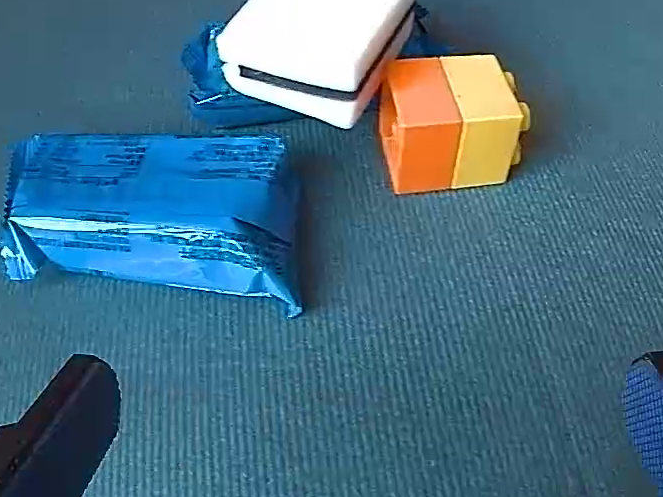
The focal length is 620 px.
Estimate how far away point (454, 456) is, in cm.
14.5
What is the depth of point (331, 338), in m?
0.167
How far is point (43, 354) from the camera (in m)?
0.157
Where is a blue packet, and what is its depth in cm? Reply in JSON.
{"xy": [151, 213], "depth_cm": 16.3}
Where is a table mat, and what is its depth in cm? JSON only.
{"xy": [471, 478], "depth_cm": 14.1}
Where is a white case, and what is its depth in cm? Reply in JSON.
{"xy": [321, 28], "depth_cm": 18.1}
